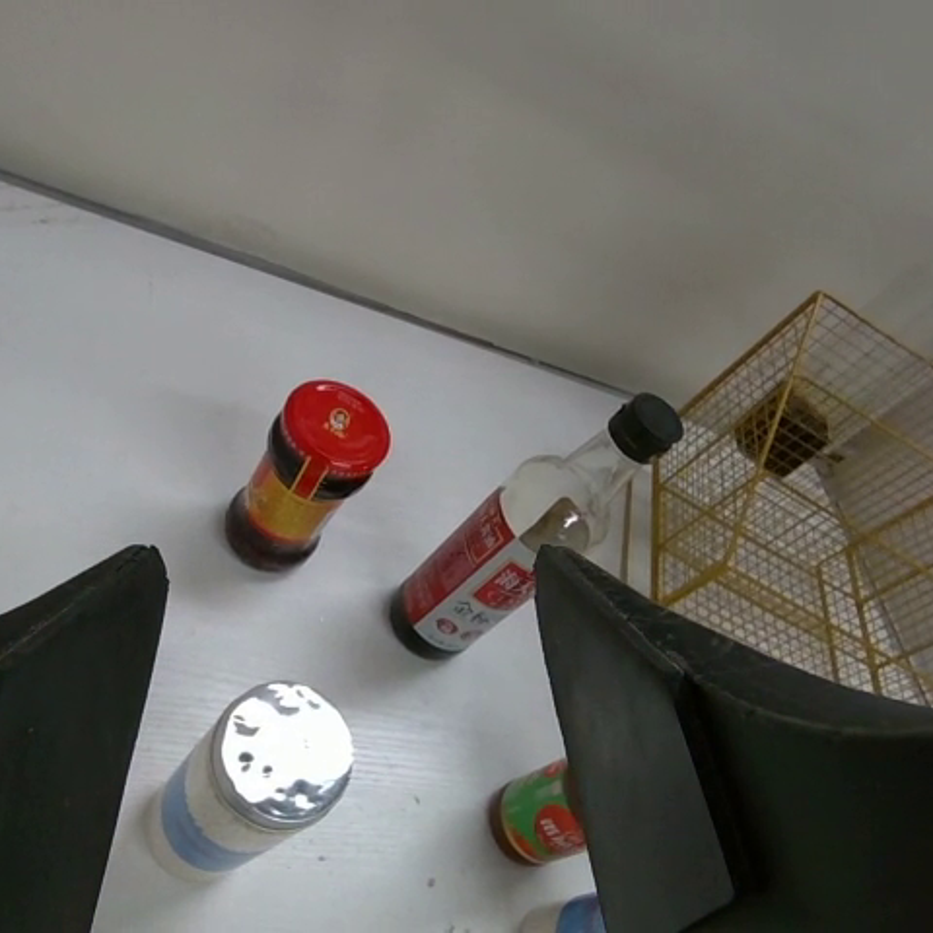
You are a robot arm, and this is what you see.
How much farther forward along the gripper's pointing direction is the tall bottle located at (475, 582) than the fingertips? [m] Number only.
0.158

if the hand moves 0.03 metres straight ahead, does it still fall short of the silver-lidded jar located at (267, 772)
No

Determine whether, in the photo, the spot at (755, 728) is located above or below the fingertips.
Below

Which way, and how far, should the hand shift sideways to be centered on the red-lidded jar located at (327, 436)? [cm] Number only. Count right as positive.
-2.2

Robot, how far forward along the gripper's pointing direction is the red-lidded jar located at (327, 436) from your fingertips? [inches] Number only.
8.1

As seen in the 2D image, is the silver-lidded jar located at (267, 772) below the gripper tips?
Yes

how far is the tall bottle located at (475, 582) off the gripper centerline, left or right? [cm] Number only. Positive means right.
6.5

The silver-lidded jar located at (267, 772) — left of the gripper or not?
Yes

